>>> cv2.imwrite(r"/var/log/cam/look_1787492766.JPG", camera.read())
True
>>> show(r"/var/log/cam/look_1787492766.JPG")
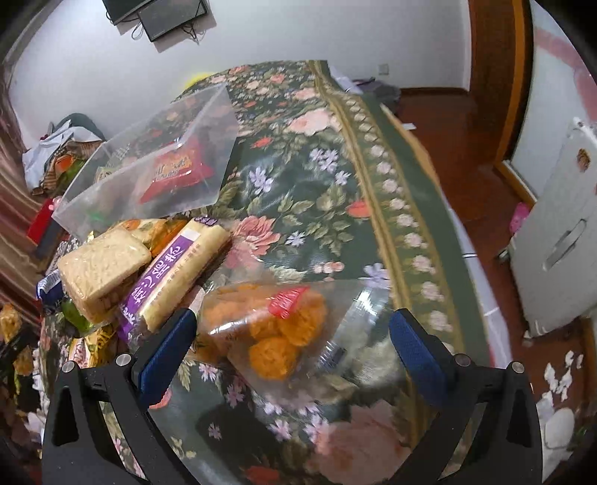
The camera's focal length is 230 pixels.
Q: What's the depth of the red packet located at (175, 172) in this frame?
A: About 16.3 cm.
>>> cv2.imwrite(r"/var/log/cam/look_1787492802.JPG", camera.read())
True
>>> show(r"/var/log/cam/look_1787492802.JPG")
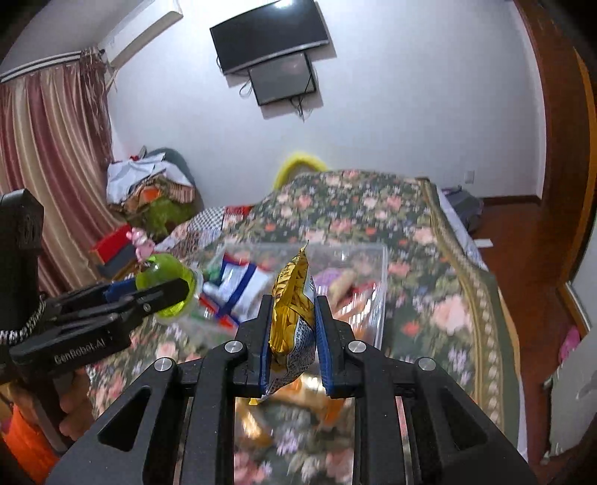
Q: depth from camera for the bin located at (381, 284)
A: Close to 22.8 cm.
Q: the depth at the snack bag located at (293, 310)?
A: Close to 9.8 cm.
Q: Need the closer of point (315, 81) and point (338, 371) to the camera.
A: Point (338, 371), I think.
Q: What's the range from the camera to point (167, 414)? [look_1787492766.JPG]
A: Estimated at 10.7 cm.
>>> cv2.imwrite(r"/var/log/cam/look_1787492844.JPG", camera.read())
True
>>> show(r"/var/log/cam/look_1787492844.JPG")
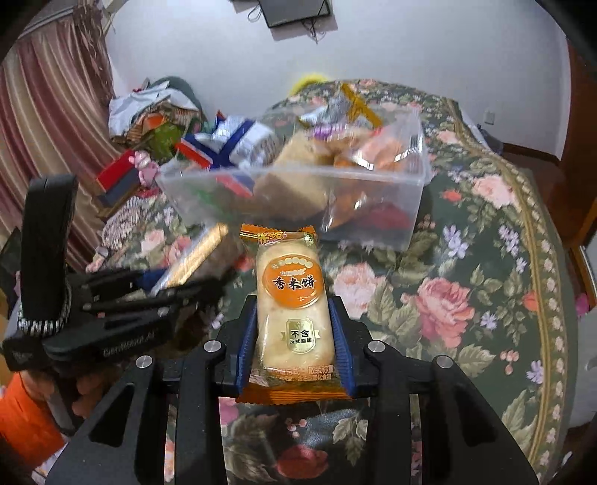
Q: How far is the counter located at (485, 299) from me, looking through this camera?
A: It's about 12.3 cm away.
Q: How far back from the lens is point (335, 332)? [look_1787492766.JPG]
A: The depth is 11.7 cm.
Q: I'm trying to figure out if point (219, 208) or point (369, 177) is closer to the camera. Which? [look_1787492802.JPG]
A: Pretty sure it's point (369, 177).
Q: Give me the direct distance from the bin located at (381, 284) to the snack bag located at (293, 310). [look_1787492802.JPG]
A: I get 16.1 cm.
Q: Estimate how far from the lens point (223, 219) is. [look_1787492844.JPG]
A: Estimated at 23.1 cm.
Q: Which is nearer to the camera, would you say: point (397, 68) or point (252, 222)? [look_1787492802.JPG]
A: Point (252, 222) sits closer.
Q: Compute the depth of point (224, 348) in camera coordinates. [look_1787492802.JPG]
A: It's about 7.4 cm away.
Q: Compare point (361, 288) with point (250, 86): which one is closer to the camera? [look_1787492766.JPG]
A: The nearer one is point (361, 288).
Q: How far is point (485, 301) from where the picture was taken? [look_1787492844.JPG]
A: 12.2 cm from the camera.
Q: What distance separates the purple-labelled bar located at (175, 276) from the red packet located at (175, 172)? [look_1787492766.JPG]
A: Best guess: 8.4 cm.
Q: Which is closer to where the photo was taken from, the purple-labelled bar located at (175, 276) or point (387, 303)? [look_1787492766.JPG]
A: Looks like point (387, 303).
